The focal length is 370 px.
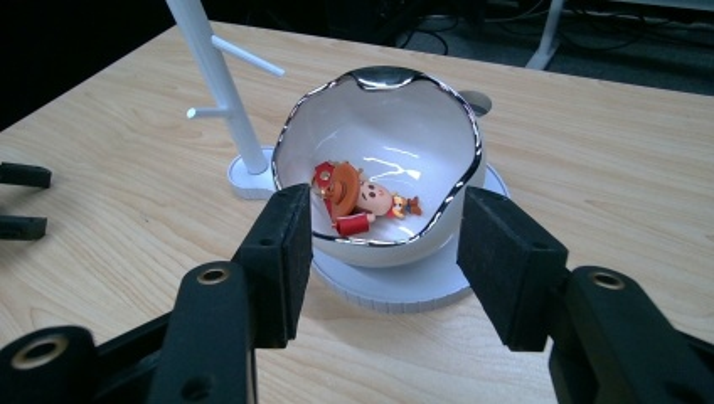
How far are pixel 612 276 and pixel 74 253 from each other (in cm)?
40.1

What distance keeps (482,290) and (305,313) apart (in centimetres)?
19.1

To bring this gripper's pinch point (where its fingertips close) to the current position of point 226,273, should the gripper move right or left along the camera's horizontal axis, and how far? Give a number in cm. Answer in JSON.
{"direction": "left", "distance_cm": 3.4}

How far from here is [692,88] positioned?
128.3 cm

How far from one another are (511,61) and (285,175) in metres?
1.553

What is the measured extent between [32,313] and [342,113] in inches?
11.67

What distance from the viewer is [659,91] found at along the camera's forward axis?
0.356m

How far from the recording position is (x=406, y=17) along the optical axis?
1696 millimetres

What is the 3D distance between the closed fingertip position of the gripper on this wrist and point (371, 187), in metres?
0.145

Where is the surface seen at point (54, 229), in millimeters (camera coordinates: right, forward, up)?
(-292, 352, -27)

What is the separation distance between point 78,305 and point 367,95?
0.931 ft

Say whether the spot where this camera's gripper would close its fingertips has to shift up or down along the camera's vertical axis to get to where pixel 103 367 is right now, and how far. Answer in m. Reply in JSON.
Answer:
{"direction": "down", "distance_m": 0.021}

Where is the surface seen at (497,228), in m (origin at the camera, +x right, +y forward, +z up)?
(0.032, 0.083, -0.006)

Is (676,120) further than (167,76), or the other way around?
(167,76)

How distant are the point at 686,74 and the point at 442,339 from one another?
5.514 feet

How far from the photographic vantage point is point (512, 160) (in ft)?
1.070

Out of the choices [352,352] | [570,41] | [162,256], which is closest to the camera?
[352,352]

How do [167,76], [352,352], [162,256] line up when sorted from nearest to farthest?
[352,352] → [162,256] → [167,76]

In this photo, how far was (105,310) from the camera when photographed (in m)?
0.286

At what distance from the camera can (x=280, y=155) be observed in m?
0.240

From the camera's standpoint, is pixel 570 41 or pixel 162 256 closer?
pixel 162 256

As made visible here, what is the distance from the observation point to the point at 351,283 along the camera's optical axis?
0.256 meters

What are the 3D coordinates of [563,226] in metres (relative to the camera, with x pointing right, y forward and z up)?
(0.157, 0.276, -0.019)

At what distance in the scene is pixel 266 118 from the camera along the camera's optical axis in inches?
16.51

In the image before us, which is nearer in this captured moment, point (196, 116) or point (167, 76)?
point (196, 116)

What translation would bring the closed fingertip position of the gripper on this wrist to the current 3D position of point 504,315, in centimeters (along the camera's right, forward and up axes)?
(2.4, -3.2, -1.9)

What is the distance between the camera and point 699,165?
0.295 meters
